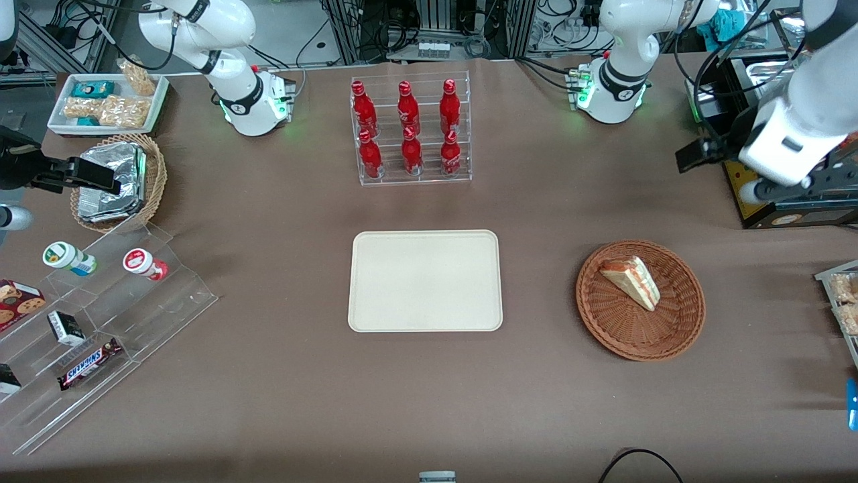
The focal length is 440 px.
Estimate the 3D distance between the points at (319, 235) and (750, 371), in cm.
107.7
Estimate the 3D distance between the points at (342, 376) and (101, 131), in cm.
102.3
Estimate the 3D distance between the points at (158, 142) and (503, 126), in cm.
102.3
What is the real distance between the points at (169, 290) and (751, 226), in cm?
148.9
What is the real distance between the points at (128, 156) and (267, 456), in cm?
87.4
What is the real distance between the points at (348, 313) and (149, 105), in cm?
88.1
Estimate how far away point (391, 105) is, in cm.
131.4
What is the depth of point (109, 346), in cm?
104.3
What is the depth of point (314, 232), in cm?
118.4
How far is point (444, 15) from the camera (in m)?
2.117
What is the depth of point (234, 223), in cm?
120.4
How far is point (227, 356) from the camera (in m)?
1.061
